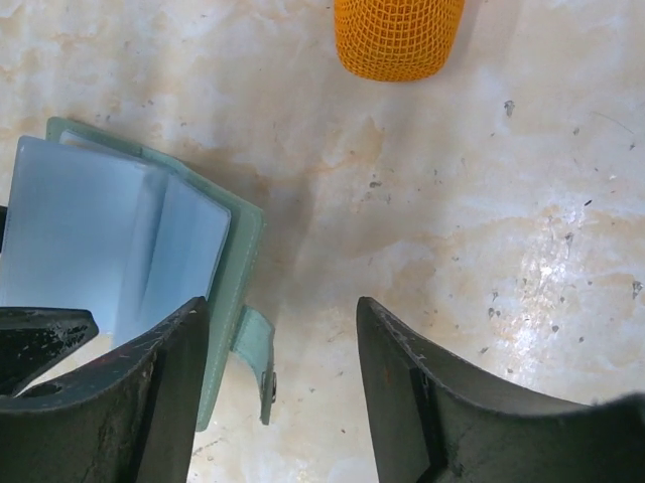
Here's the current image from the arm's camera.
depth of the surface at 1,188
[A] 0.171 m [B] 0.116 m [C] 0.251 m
C
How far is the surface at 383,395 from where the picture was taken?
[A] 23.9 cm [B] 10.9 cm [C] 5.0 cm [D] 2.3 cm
B
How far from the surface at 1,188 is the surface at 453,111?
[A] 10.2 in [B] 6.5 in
A
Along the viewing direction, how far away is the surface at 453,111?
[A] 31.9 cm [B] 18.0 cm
B
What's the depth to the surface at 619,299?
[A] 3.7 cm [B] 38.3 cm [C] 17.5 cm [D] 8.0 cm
C
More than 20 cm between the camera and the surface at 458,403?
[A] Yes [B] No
B
